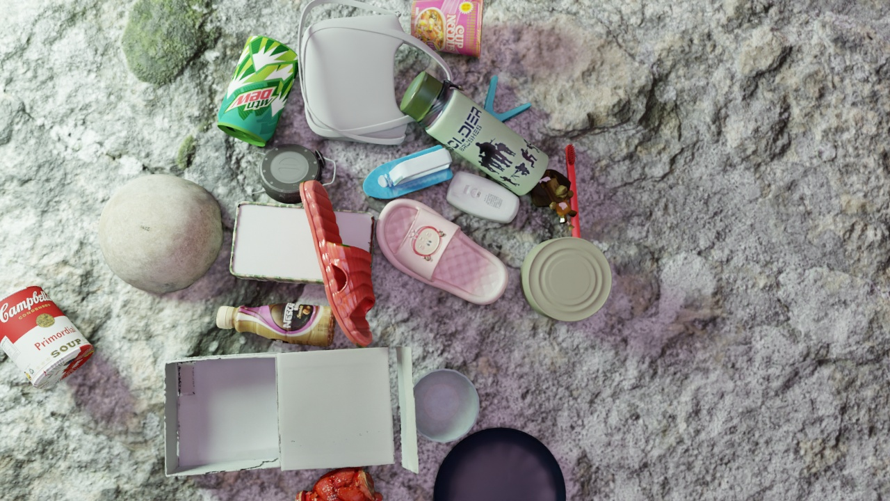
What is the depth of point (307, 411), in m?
0.852
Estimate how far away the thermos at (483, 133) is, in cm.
94.4
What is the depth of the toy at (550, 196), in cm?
98.7
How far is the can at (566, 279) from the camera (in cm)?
96.0
